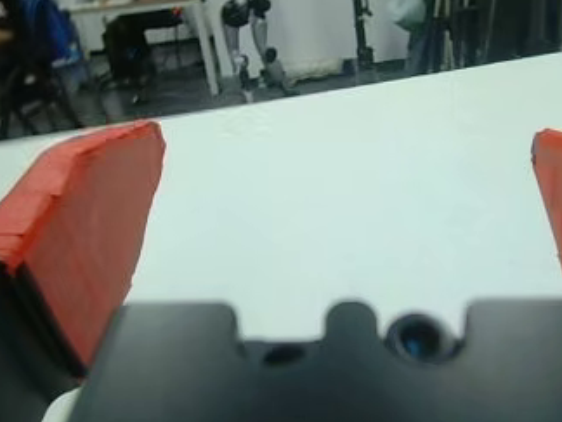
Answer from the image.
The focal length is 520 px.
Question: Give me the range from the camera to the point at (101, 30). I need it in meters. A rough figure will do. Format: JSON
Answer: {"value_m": 2.93}

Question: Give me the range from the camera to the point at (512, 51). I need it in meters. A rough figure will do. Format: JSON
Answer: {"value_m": 1.60}

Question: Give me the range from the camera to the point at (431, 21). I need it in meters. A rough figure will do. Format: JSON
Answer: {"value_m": 1.94}

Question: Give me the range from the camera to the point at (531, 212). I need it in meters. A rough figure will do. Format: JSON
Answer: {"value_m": 0.32}

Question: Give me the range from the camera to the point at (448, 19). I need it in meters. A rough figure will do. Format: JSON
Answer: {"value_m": 1.88}

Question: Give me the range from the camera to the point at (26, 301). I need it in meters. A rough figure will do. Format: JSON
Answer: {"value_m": 0.08}

